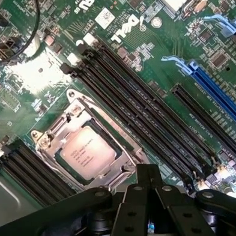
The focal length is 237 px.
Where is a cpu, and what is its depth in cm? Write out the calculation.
Pixel: (87, 150)
Endpoints: (71, 136), (102, 169)
Size in pixels = sqrt((102 - 71)**2 + (169 - 136)**2) = 45 px
True size ~ 4.1 cm
Distance = focal length * true size / size in pixels = 237 * 4.1 / 45 = 21.6 cm
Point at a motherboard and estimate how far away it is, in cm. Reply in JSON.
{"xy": [134, 47], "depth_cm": 19.2}
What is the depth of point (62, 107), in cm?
21.4
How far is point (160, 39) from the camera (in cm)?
18.7
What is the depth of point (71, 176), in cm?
22.3
